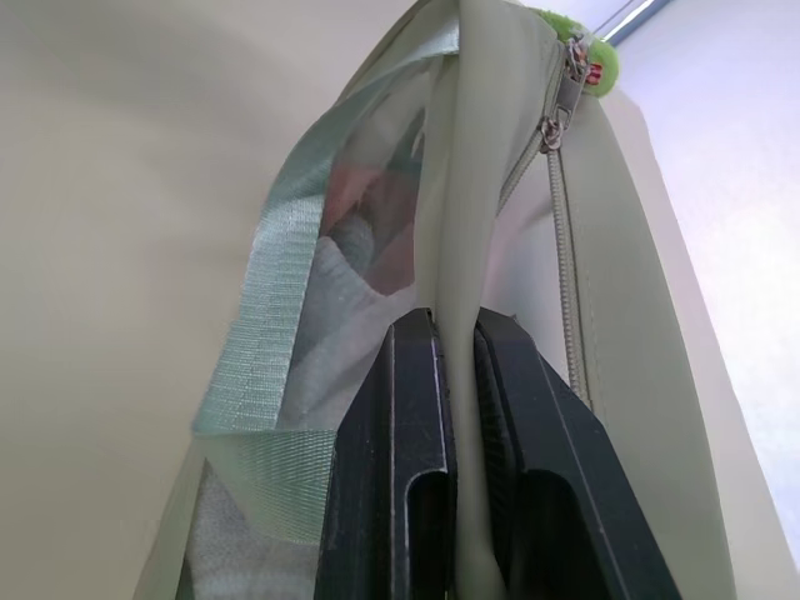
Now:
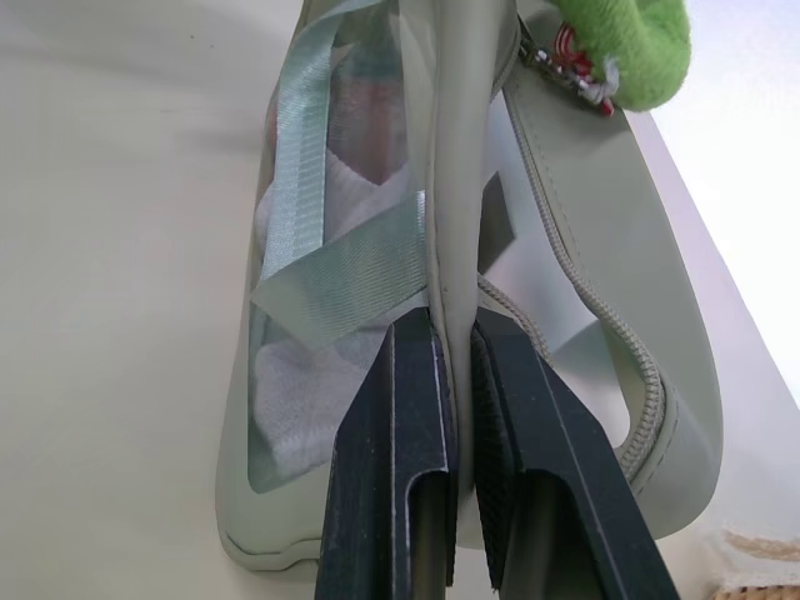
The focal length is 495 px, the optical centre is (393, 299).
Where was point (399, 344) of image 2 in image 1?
on the gripper
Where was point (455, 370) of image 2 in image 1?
moved
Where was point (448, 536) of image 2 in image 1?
on the gripper
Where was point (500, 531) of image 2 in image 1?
on the gripper
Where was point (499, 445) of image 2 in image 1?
on the gripper
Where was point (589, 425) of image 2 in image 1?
on the gripper
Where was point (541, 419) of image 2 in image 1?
on the gripper
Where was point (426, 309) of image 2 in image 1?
on the gripper
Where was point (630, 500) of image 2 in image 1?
on the gripper
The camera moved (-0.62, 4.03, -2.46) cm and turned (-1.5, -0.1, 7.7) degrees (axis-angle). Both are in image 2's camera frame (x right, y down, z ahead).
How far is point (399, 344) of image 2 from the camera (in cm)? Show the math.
In image 1: it moves with the camera, so can't triangulate
Depth ≈ 7.5 cm
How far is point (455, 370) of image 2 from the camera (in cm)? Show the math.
In image 1: it moved, so can't triangulate
Depth ≈ 7.7 cm
